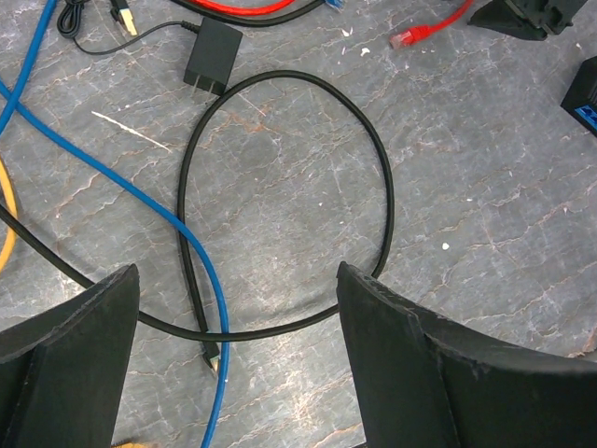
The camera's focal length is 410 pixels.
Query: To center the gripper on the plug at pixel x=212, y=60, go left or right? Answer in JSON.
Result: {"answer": "left"}
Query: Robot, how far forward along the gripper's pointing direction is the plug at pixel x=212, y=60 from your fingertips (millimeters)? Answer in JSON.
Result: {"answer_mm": 227}
